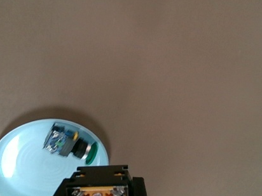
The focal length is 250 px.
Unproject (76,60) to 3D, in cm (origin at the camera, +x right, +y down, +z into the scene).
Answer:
(-7.8, -5.4, 34.7)

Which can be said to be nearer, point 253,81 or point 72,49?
point 72,49

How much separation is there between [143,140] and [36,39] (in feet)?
0.764

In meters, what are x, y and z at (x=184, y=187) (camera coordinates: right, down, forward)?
(0.105, 0.176, 0.487)

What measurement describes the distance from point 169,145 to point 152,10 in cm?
23.0

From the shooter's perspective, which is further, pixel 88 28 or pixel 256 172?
pixel 256 172

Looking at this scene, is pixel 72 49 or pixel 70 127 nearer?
pixel 72 49

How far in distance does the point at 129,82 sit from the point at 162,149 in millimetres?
143

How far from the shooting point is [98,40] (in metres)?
0.345

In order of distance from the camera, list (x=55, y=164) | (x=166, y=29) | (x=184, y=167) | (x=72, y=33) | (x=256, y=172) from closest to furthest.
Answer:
(x=72, y=33), (x=166, y=29), (x=55, y=164), (x=184, y=167), (x=256, y=172)

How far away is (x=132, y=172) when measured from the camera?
44.4cm

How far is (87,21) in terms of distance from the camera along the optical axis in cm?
33.2

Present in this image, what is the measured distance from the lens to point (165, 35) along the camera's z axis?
365 millimetres

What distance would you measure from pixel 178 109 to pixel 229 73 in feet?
0.337

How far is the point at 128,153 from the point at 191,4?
25.7 centimetres

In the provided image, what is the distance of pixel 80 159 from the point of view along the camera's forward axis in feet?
1.321

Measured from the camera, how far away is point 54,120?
0.361 m

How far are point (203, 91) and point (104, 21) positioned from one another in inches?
7.83

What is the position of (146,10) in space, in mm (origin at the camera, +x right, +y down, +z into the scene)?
(21, -123, 345)

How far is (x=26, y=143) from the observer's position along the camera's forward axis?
372 mm

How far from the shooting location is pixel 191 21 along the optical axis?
366mm

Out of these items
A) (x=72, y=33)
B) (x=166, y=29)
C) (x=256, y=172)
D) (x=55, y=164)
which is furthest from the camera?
(x=256, y=172)

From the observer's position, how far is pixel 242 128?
0.465 m
